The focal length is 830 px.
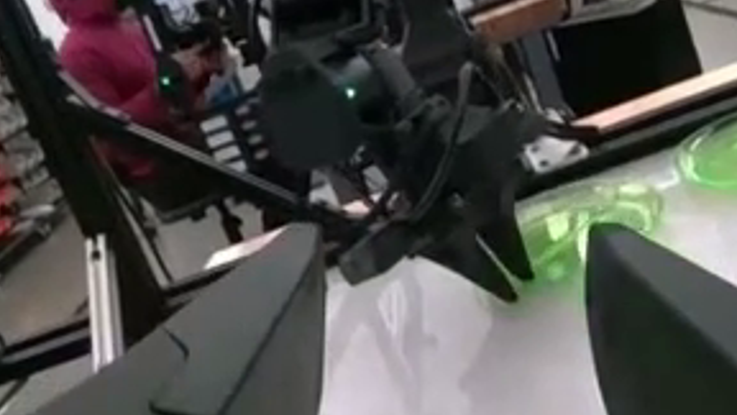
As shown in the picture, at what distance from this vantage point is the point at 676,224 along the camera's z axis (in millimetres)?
588

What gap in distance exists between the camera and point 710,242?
21.48 inches

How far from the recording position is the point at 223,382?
67mm

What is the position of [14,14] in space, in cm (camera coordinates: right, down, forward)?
(-31.6, -17.2, 72.6)

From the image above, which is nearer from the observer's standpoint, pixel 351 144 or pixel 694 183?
pixel 351 144

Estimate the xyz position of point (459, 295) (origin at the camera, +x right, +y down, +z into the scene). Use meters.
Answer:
(0.066, 0.063, 0.613)

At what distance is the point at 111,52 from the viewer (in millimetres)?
2034

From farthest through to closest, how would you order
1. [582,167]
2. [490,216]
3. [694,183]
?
[582,167] → [694,183] → [490,216]

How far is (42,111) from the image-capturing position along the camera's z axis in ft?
2.463

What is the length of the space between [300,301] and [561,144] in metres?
0.718

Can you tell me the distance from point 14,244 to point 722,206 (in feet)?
15.154

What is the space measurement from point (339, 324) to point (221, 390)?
584 millimetres

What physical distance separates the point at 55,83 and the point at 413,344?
416 mm

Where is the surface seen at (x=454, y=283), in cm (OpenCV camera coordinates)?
(6.4, 5.5, 63.2)

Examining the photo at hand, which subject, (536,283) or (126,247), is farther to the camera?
(126,247)

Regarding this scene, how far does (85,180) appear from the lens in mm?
772

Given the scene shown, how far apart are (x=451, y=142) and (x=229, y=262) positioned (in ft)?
1.343

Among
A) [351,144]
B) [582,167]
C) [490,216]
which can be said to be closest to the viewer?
[351,144]

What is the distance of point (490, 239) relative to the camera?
0.565 metres

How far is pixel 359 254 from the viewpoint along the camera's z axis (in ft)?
1.781

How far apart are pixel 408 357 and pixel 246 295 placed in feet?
1.589

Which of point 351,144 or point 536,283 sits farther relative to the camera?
point 536,283

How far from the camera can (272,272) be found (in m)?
0.090
